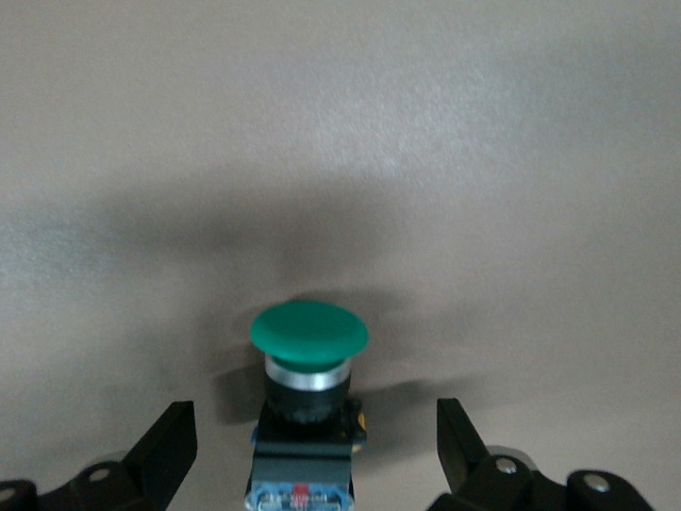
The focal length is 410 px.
required jaw opening for the green-capped button (centimeters)	3.7
the green-capped button z-depth (centimeters)	13.2
